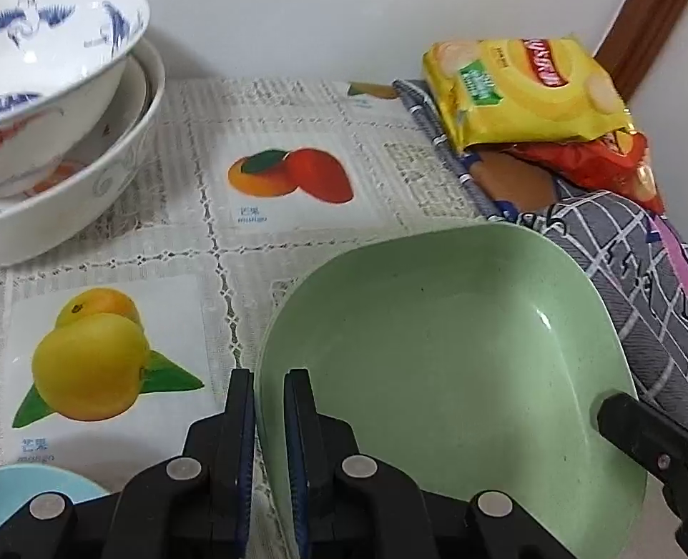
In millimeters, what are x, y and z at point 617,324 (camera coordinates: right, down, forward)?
(177, 28, 242)

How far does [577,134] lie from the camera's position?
32.2cm

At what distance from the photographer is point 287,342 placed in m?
0.133

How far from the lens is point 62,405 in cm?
15.6

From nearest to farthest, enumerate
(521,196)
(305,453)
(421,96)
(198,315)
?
1. (305,453)
2. (198,315)
3. (521,196)
4. (421,96)

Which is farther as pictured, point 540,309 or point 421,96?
point 421,96

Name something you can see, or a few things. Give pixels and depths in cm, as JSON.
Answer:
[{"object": "green square plate", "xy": [453, 361], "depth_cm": 16.7}]

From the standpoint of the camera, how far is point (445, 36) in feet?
1.281

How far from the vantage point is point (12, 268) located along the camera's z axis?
18.2 centimetres

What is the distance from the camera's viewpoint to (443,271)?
173mm

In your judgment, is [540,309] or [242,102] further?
[242,102]

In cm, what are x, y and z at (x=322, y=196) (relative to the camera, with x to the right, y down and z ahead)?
(-1.3, -5.3, 27.9)

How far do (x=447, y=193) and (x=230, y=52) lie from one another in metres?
0.208

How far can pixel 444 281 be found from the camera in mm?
174

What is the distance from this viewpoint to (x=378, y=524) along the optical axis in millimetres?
65

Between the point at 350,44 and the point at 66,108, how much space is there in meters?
0.289

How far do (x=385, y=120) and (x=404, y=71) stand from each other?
9.6 centimetres

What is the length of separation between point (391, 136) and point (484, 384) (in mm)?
237
